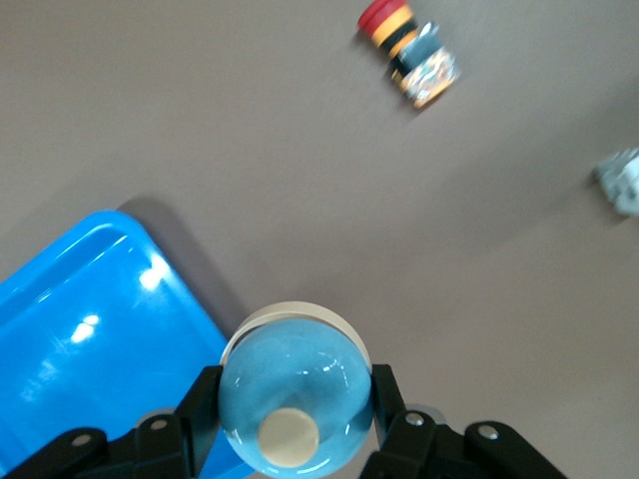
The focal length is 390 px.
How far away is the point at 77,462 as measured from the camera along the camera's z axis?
96 mm

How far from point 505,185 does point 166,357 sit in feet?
1.100

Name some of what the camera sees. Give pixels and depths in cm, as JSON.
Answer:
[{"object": "blue bell", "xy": [295, 396], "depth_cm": 12.5}, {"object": "tray", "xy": [90, 320], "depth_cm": 36.0}]

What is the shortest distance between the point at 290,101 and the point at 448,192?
0.483ft

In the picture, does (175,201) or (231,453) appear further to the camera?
(231,453)

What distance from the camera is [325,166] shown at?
31.7 centimetres

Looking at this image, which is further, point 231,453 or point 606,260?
point 231,453

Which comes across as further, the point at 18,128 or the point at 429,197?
the point at 18,128

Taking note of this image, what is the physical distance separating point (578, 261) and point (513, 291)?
0.056m

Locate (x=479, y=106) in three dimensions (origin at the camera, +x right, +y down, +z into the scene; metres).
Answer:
(0.123, -0.105, 0.297)

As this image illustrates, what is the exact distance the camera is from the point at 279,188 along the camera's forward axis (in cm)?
32.4

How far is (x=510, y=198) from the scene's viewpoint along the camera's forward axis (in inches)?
12.13

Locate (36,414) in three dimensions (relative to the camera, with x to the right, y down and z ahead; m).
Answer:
(-0.287, 0.175, 0.386)

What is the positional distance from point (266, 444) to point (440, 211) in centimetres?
24.3

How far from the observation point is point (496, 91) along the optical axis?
0.966 ft

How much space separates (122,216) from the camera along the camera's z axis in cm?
30.8

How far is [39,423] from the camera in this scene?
1.270 feet

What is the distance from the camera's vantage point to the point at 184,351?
35.8 centimetres
